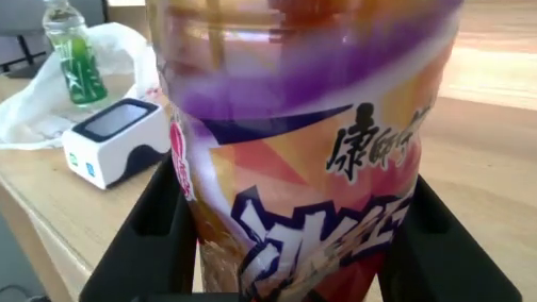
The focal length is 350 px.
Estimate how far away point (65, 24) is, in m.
0.602
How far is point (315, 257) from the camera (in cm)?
7.5
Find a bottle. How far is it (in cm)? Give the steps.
Position in the image: (65, 26)
Edges: (53, 48), (86, 35)
Apparent span = √((86 − 53)² + (48 − 35)²) = 35 px
Actual span ≈ 6.1 cm
Distance from the camera = focal length × actual span / apparent span = 350 × 6.1 / 35 = 61.0 cm
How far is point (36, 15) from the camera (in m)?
1.001
